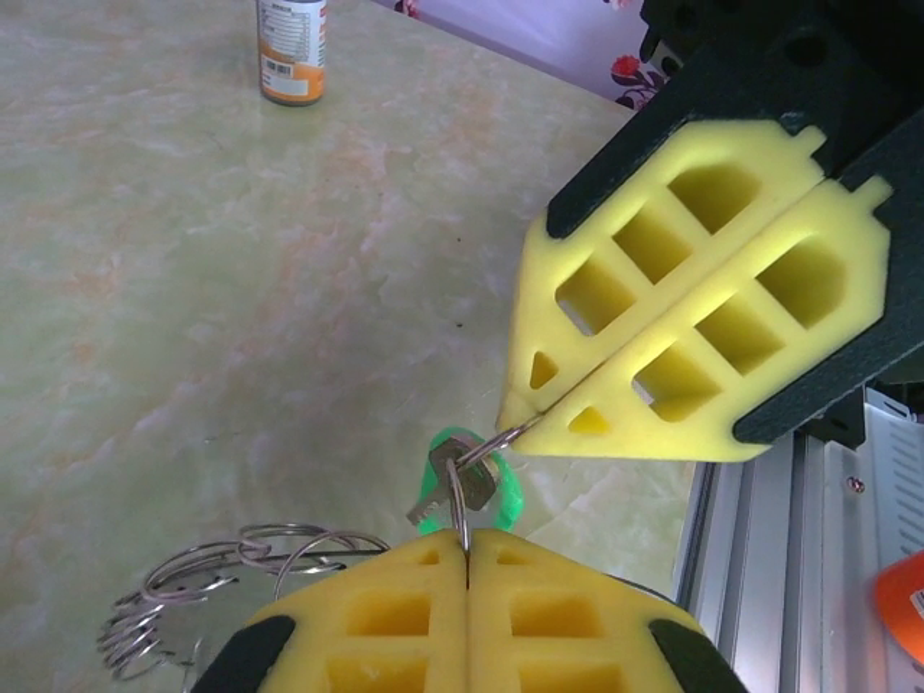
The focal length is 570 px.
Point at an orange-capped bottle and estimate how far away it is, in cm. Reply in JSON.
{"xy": [290, 25], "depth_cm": 43.4}
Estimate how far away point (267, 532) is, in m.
0.25
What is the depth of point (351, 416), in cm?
29.5
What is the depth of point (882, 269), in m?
0.08
